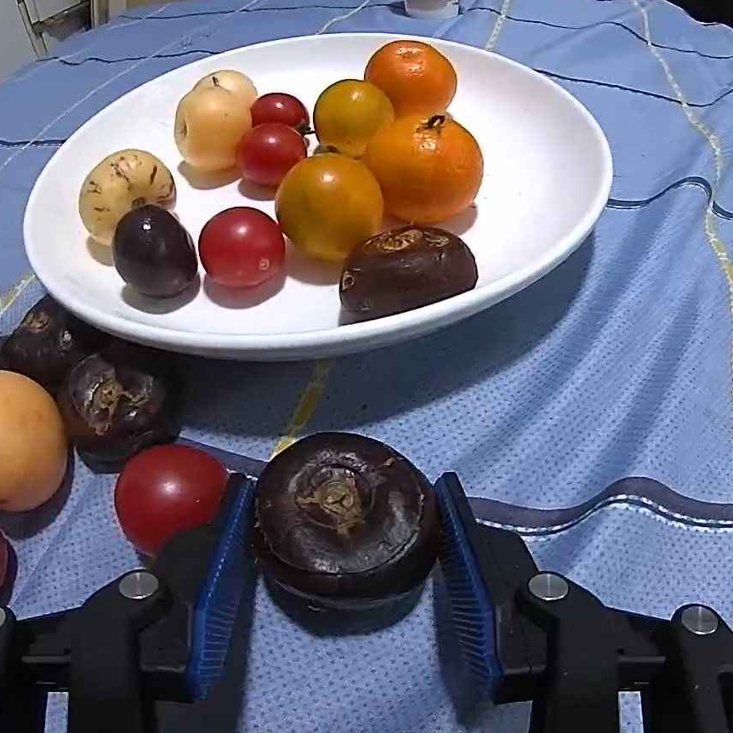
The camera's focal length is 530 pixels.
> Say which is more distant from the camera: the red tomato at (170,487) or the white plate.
white plate
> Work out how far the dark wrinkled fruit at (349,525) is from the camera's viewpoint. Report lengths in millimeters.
105
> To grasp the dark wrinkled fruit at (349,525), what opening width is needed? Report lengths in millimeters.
39
